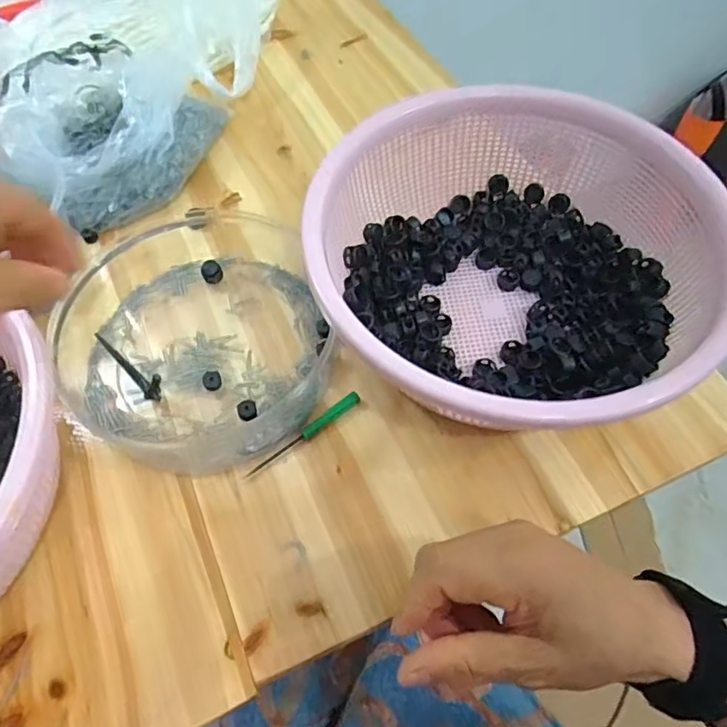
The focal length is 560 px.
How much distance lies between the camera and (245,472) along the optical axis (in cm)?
39.1

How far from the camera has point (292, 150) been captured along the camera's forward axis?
0.564 m

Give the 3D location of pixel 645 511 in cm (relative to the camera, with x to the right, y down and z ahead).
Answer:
(56.9, 29.8, 113.8)

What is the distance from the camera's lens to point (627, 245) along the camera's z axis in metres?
0.450

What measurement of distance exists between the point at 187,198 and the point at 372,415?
28.7 cm

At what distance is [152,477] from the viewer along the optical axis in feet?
1.287

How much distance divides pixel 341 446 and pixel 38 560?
8.31 inches

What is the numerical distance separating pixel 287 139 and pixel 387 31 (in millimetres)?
223

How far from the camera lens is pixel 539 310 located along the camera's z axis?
17.48 inches

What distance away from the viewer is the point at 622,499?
37.6 centimetres

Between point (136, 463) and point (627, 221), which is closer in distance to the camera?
point (136, 463)

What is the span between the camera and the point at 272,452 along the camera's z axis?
0.396 metres

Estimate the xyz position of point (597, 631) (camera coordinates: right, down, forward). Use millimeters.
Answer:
(103, 118, 248)

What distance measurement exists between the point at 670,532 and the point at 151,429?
3.540 feet

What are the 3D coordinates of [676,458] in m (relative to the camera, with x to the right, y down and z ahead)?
(0.219, 0.067, 0.393)

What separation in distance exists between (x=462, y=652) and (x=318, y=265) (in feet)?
0.745

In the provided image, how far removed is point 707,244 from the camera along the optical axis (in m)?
0.375

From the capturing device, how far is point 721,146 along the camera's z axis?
4.569 ft

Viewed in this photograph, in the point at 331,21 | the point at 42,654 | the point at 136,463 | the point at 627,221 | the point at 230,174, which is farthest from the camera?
the point at 331,21

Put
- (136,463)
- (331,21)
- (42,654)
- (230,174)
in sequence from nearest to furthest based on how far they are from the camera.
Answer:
(42,654) → (136,463) → (230,174) → (331,21)

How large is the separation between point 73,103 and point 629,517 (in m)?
1.157

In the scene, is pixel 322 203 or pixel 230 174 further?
pixel 230 174

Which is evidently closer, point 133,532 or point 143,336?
point 133,532
